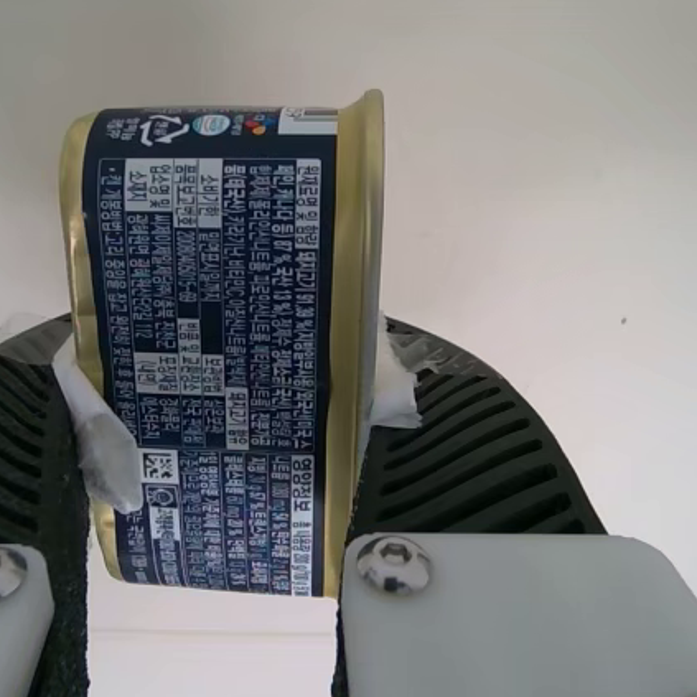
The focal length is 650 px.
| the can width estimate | 0.047 meters. |
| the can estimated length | 0.080 meters. |
